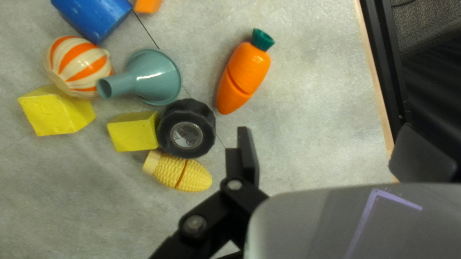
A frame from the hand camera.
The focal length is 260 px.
Along its longest axis, the orange carrot measures 8 cm.
A gripper closing on the orange carrot needs an opening of about 3 cm.
The real width of the black wheel is roughly 5 cm.
Going straight from the black wheel near (186, 128) to the corn near (178, 172) covers 5 cm.
